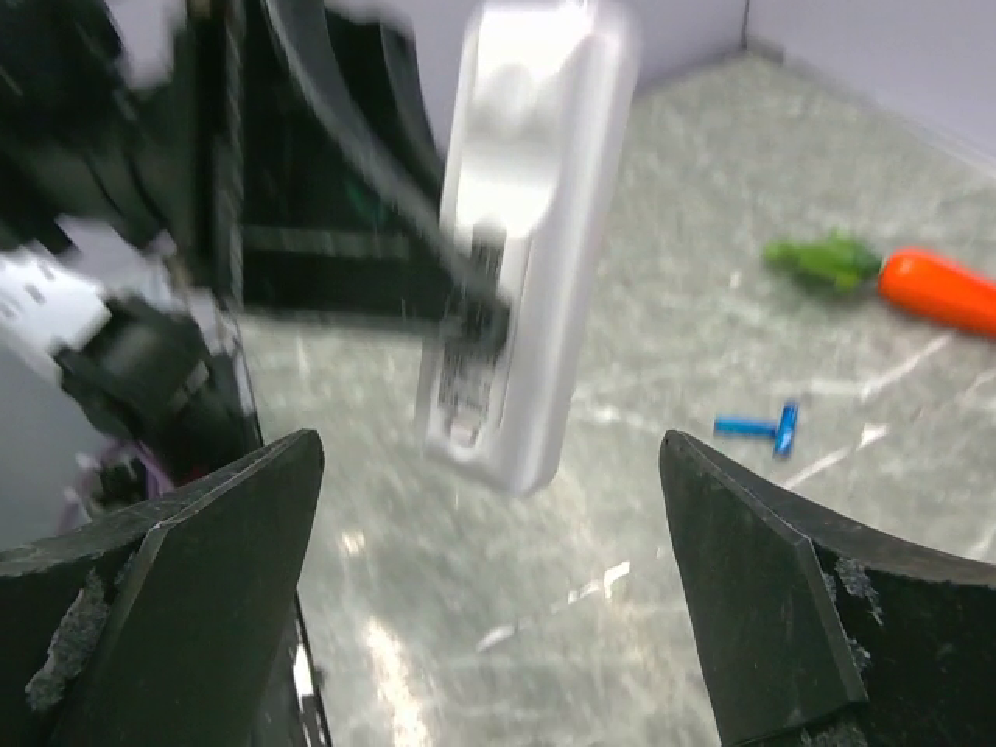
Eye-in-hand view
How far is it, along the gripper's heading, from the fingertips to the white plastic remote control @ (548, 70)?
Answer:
72 millimetres
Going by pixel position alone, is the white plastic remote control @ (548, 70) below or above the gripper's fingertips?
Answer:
above
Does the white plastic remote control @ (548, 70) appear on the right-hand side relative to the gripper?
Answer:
yes
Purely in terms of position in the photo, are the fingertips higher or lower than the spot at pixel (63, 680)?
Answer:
higher
